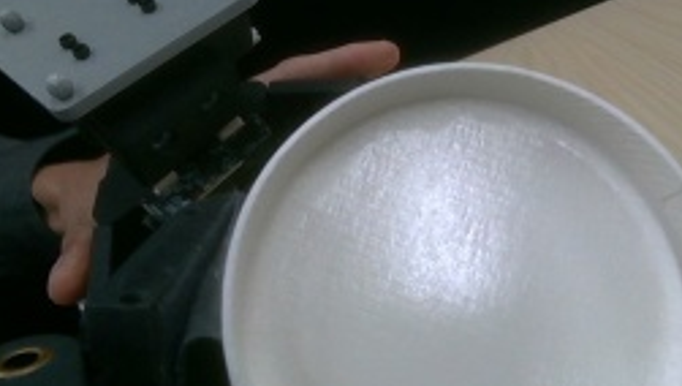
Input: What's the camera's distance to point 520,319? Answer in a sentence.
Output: Seen from the camera, point 520,319 lies at a depth of 77 mm.
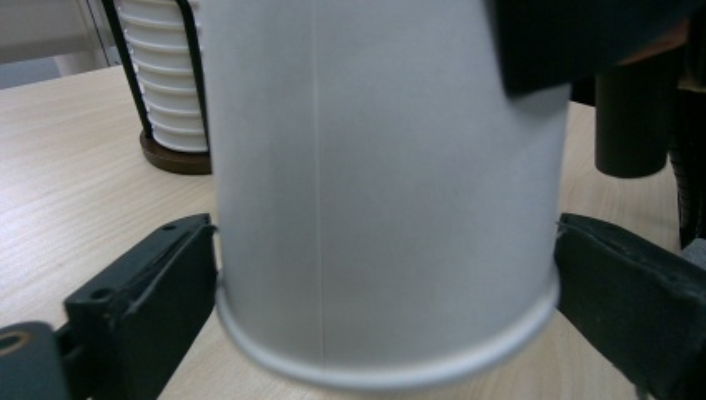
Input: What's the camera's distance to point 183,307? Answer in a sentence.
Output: Seen from the camera, point 183,307 lies at a depth of 75 mm.
